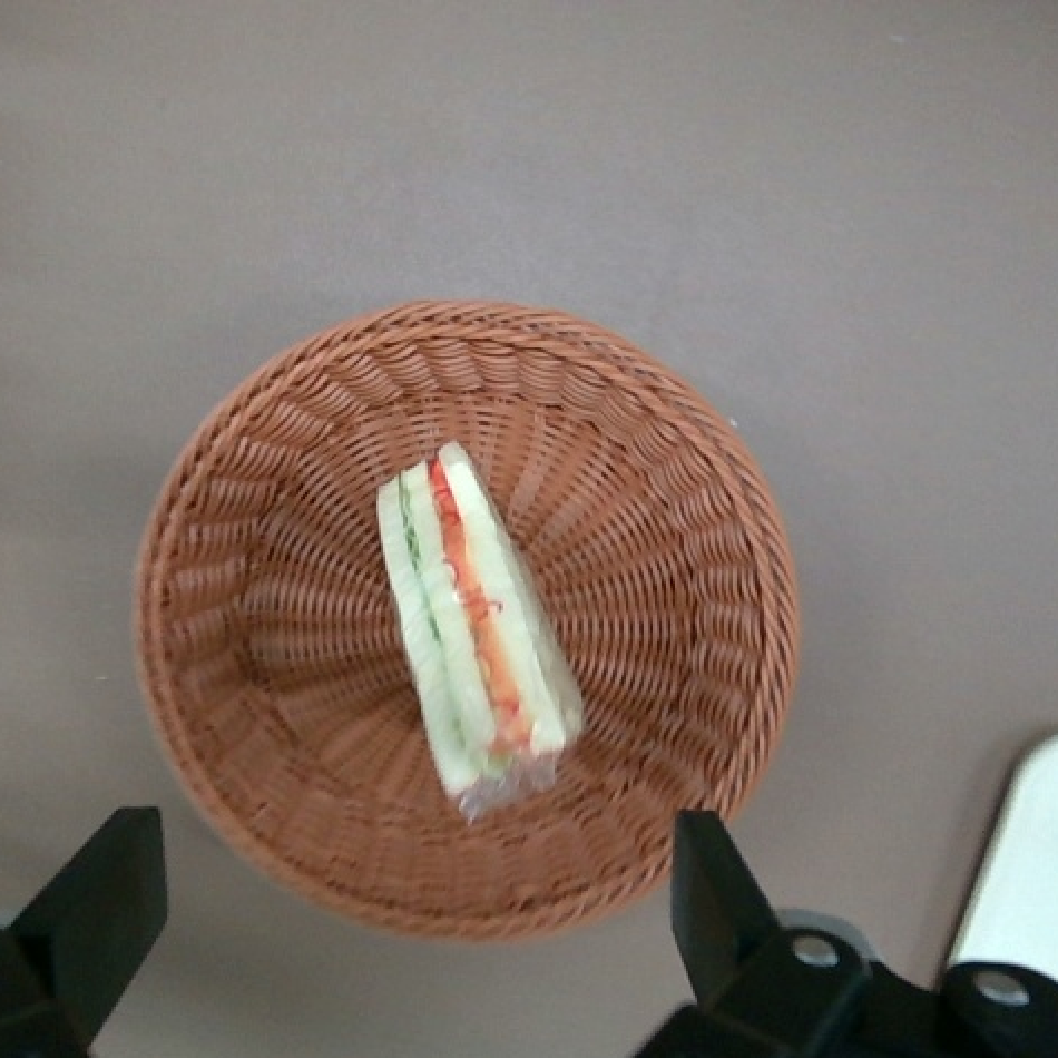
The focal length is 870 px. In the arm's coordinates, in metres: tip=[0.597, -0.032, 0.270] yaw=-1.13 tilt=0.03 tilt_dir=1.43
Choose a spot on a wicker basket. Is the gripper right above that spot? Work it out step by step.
Wicker basket: at (332, 633)
Where the gripper would land: (467, 613)
Error right in the image ≈ -0.070 m
Error up in the image ≈ -0.029 m
Image right, in the arm's axes = (cos(yaw), sin(yaw)) = (cos(-1.13), sin(-1.13)) = (0.427, -0.904)
Image up, in the arm's axes = (-sin(yaw), cos(yaw)) = (0.904, 0.427)
Move = error right * image right + error up * image up = -0.070 * (0.427, -0.904) + (-0.029) * (0.904, 0.427) = (-0.056, 0.051) m
Goal = tip + move = (0.597, -0.032) + (-0.056, 0.051) = (0.541, 0.019) m
Length of the move = sqrt((-0.056)^2 + 0.051^2) = 0.076 m
Lined up (within 0.02 m)? 0.076 >= 0.02, so no
